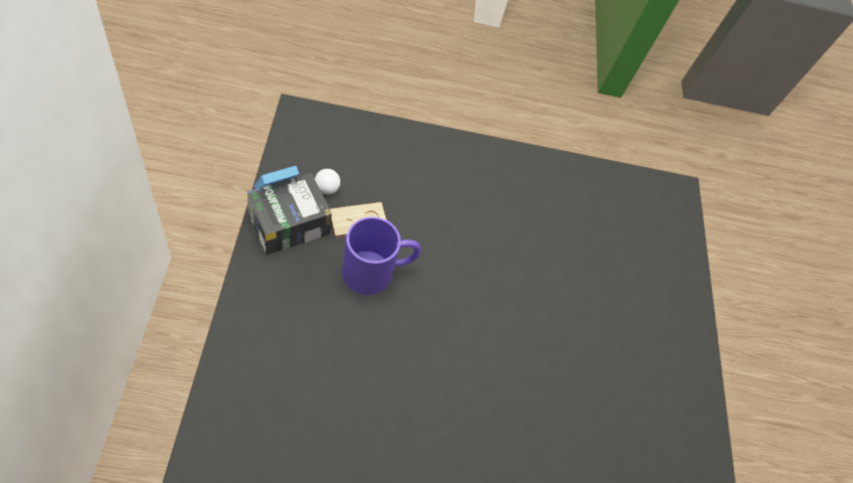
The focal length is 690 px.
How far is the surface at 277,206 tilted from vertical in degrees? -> 90 deg.
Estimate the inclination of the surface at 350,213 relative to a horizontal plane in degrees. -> 1 deg.
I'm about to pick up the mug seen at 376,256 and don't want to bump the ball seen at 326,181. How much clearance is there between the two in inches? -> 4 inches.
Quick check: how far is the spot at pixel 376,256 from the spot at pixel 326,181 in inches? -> 6 inches.
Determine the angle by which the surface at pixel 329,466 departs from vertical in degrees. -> 90 deg.
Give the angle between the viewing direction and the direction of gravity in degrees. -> 32 deg.
